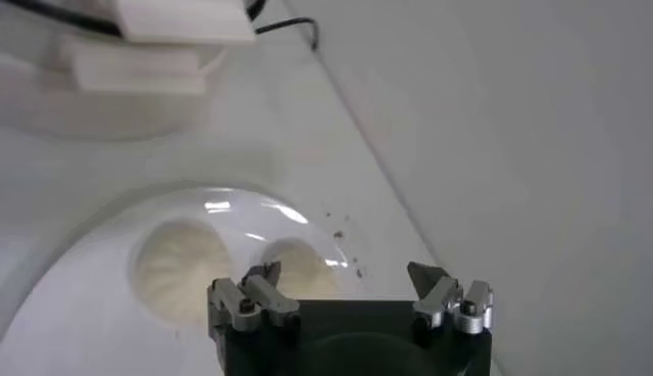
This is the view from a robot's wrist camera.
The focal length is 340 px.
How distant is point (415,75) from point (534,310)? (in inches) 14.4 in.
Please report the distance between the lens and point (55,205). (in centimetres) 26.8 cm.
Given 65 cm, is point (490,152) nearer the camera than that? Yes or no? Yes.
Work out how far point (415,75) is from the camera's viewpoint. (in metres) 0.486 m.
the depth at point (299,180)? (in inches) 16.1 in.
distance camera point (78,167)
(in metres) 0.287 m.
